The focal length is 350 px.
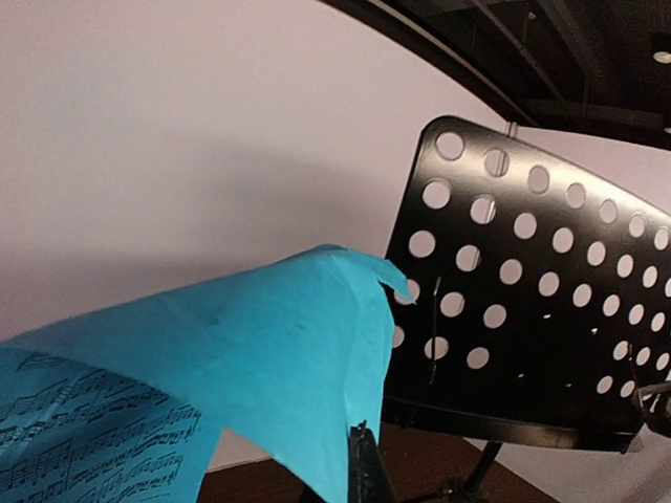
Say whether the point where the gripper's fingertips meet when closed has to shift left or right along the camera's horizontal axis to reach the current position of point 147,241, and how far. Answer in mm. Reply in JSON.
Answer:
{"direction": "left", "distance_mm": 297}

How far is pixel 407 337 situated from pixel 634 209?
26.3 centimetres

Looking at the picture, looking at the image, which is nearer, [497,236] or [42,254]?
[497,236]

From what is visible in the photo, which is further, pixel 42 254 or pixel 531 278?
pixel 42 254

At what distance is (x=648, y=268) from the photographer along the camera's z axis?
0.900 ft

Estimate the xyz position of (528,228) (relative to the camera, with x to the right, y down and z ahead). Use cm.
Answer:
(16.3, -2.9, 28.5)

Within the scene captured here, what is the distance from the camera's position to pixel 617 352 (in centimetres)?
29.4

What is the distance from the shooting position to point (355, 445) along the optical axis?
3.14 inches

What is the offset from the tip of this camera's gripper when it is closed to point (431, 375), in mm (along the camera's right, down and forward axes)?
(79, 53, 215)

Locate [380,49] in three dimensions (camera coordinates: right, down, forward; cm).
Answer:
(6.9, -42.1, 61.2)

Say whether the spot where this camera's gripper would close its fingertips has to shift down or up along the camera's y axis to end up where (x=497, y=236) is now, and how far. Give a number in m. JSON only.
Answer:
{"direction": "up", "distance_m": 0.074}

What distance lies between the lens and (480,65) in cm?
273.6

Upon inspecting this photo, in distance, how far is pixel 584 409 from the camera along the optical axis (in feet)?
1.006

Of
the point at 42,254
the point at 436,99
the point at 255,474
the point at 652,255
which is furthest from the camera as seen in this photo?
the point at 436,99

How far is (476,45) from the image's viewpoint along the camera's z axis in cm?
263.1

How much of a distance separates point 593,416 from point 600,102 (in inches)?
148.55

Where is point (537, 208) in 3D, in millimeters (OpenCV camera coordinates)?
(168, -47, 276)

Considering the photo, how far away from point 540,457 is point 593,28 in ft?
9.265

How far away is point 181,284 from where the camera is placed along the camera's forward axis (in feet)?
1.701

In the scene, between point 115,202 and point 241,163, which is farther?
point 241,163

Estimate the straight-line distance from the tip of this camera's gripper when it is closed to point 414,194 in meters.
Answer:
0.226

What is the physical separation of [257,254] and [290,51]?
1.147 ft

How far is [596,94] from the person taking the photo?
8.586 ft

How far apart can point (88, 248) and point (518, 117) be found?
12.639ft

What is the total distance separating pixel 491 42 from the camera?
2697mm

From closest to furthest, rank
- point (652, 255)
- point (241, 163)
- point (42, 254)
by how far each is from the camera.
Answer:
point (652, 255) → point (42, 254) → point (241, 163)

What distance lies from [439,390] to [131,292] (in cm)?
45.3
